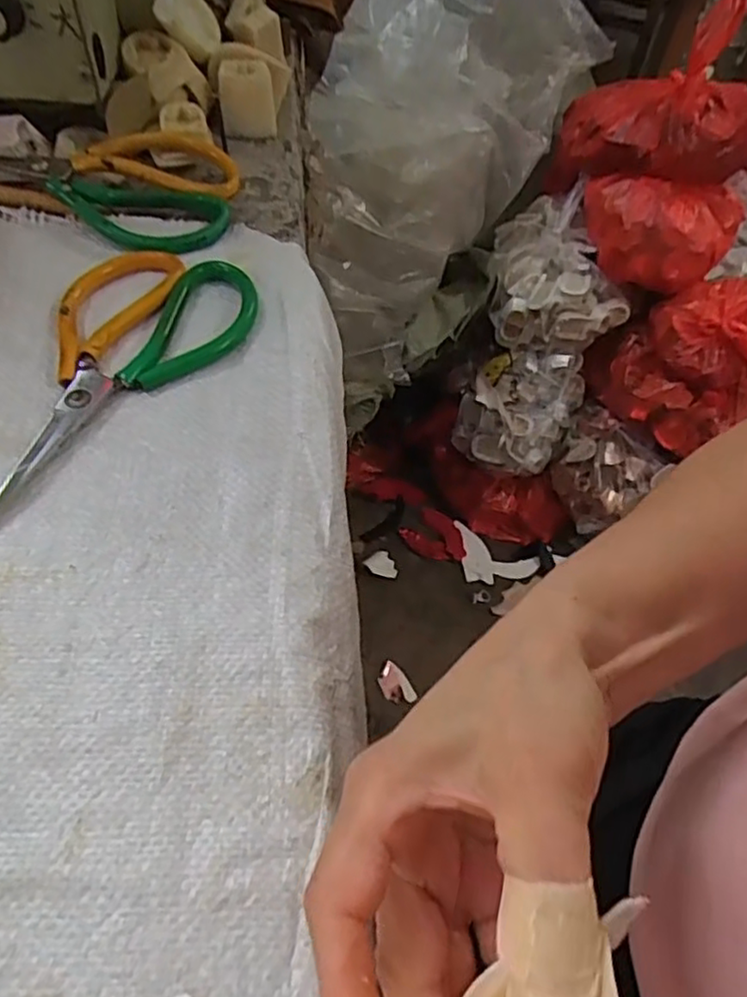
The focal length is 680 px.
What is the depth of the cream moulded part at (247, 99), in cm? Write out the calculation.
Opposite edges: (239, 58), (251, 140)
Actual size ≈ 6.0 cm
Size in the image = √((251 − 239)² + (140 − 58)²) = 83 px
Depth = focal length × actual size / size in the image = 680 × 6.0 / 83 = 49.2 cm
